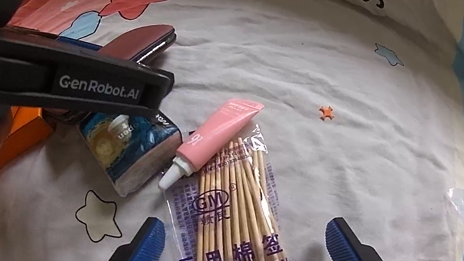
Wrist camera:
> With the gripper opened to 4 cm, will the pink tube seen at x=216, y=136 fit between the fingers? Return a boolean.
true
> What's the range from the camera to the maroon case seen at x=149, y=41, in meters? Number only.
0.139
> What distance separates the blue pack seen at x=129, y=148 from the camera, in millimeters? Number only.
113
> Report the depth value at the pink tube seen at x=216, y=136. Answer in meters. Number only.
0.127
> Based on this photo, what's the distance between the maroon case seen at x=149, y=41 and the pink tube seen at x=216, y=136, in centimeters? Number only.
8.2
